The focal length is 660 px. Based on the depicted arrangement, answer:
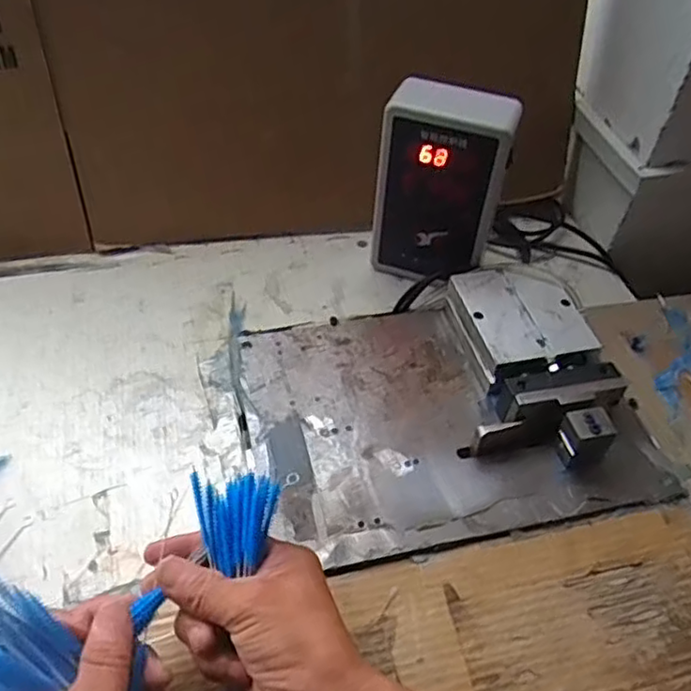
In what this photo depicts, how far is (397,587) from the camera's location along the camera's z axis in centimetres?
44.6

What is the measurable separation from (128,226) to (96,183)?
0.05 meters

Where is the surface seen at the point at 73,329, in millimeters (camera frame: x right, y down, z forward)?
(-247, -15, 598)

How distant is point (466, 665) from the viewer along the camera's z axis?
414 millimetres

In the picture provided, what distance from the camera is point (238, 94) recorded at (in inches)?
25.33

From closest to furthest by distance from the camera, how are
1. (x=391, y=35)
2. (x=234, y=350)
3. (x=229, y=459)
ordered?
1. (x=229, y=459)
2. (x=234, y=350)
3. (x=391, y=35)

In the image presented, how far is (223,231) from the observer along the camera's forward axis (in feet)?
2.29

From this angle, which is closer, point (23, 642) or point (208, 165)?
point (23, 642)

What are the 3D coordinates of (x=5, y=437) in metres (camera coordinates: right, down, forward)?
(-0.267, 0.073, 0.517)

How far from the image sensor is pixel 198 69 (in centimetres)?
62.9

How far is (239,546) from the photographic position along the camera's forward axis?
0.38 metres

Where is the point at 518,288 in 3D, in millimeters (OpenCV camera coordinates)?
(155, -51, 587)

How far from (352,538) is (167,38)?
47.8 centimetres

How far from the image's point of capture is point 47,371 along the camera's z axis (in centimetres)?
56.3

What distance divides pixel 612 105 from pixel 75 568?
63.0 cm

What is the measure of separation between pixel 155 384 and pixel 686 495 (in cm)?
43.7

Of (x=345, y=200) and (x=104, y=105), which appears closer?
(x=104, y=105)

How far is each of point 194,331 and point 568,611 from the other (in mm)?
381

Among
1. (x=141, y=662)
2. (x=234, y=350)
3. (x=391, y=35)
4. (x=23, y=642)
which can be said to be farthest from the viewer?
(x=391, y=35)

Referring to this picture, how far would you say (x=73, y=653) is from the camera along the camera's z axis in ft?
1.10

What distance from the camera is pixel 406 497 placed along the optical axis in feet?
1.59

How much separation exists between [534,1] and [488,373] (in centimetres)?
38.6

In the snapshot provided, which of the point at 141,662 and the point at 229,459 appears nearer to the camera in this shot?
the point at 141,662
